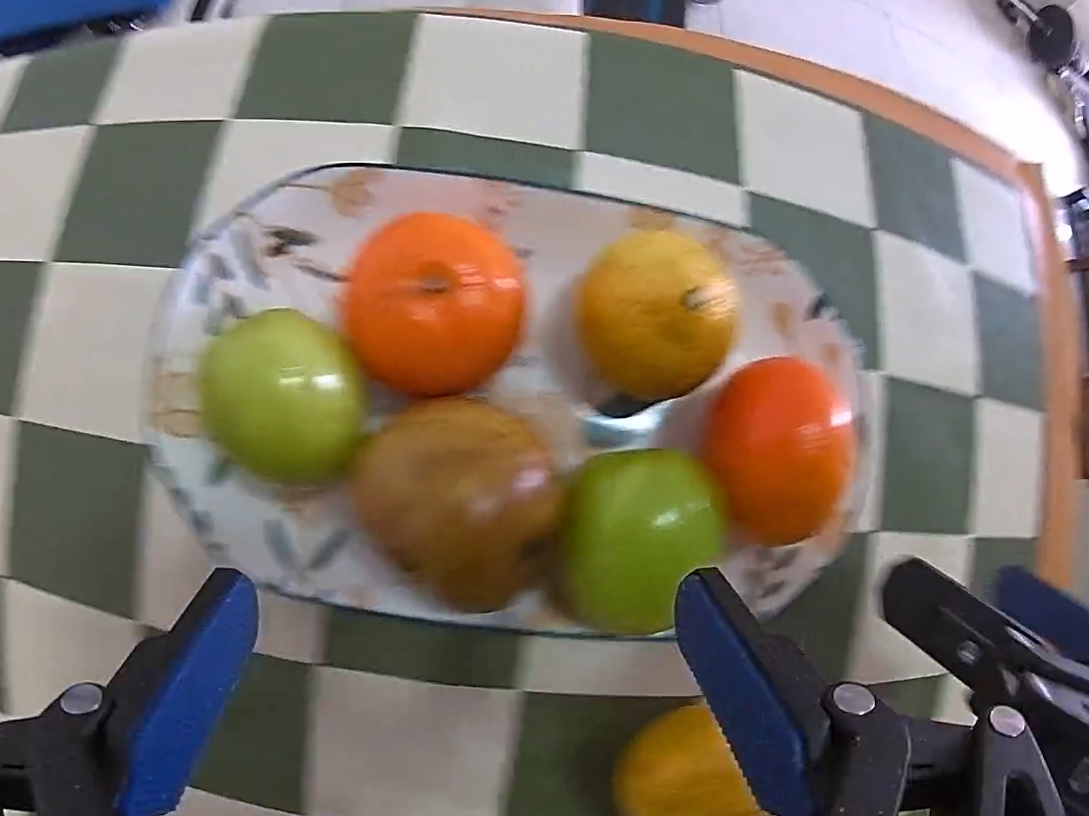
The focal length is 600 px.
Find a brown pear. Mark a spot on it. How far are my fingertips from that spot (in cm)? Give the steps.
Where the fingertips would meet: at (463, 562), depth ≈ 13.1 cm
Brown pear: at (459, 502), depth ≈ 15.5 cm
Forward = object depth - fingertip depth = 15.5 - 13.1 = 2.4 cm
Right of the fingertips ≈ -0.1 cm
Down from the fingertips ≈ -1.0 cm
Total distance = sqrt(forward^2 + right^2 + down^2) = sqrt(2.4^2 + (-0.1)^2 + (-1.0)^2) = 2.6 cm
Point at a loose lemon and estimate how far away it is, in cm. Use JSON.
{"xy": [684, 782], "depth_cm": 16.4}
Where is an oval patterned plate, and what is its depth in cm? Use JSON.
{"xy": [261, 223], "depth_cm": 21.0}
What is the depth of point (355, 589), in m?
0.20
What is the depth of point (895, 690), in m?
0.22
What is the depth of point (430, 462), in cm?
15.9
